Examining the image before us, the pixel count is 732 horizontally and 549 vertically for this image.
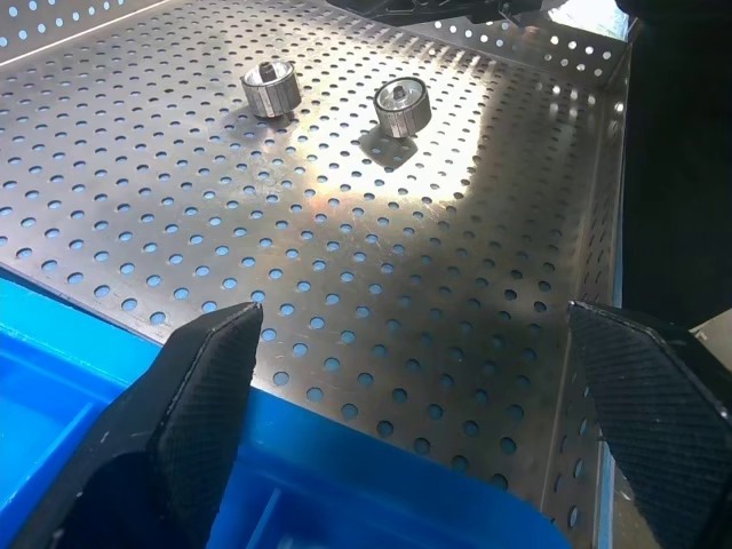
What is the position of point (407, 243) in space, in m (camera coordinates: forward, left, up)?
(0.242, -0.022, 0.019)

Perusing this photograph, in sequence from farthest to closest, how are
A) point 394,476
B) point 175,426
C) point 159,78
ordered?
point 159,78 > point 394,476 > point 175,426

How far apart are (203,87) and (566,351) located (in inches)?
11.94

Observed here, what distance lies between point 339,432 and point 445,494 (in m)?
0.026

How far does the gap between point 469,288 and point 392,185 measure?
0.086 metres

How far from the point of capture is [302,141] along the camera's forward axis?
0.296 metres

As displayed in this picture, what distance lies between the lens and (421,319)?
20.8cm

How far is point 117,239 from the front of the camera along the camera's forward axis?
0.221 metres

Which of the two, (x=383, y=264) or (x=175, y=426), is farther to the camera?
(x=383, y=264)

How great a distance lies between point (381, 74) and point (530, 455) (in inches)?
12.33

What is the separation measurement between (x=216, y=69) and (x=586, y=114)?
299 mm

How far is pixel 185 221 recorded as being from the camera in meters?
0.234

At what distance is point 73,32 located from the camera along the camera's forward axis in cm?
35.9

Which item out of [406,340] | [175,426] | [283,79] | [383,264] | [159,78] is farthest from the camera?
[159,78]

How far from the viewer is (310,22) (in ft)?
1.407

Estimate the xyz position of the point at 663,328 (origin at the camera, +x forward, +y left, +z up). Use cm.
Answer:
(7.9, -5.3, -0.9)

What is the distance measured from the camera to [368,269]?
22.6 centimetres

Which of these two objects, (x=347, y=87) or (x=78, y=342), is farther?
(x=347, y=87)

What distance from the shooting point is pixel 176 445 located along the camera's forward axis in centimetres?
6.4

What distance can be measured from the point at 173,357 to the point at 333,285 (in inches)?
5.65

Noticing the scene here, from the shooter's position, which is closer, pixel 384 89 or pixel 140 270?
pixel 140 270

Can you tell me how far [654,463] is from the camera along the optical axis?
2.81 inches

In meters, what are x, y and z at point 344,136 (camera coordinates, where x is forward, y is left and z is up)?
(0.302, 0.014, 0.095)
